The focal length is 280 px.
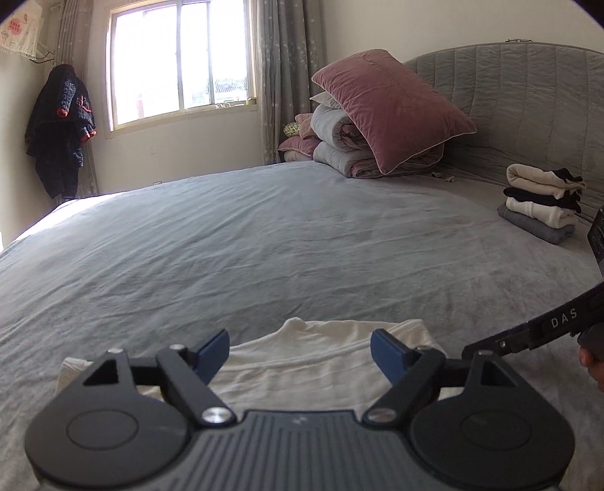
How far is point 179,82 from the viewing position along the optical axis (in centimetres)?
202.4

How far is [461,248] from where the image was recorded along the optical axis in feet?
1.477

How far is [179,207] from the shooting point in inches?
32.05

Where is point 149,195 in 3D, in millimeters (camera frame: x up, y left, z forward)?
(309, 663, 1094)

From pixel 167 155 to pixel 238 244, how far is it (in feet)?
7.175

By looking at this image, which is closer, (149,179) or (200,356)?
(200,356)

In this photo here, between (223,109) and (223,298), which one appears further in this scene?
(223,109)

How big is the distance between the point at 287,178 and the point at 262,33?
184.8 cm

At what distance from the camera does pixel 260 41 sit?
1864mm

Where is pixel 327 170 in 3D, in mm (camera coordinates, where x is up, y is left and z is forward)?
(443, -124, 1252)

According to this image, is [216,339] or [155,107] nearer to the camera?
[216,339]

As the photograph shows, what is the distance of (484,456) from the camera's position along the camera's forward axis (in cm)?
4.0

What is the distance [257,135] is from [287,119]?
0.310 m

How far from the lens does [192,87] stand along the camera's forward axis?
6.937ft

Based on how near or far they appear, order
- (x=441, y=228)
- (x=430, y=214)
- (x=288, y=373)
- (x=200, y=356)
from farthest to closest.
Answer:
(x=430, y=214)
(x=441, y=228)
(x=288, y=373)
(x=200, y=356)

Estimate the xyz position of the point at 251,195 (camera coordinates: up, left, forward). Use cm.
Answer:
(22.8, 15.7, 88.2)

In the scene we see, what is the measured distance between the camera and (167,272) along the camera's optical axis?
16.74 inches

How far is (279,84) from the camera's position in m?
2.082

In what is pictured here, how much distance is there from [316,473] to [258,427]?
0.018 m

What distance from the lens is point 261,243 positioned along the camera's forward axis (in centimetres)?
50.9

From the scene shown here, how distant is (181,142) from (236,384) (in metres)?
2.504

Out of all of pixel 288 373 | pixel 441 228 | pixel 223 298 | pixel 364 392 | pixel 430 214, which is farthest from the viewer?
pixel 430 214

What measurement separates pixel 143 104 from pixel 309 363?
2.768 m
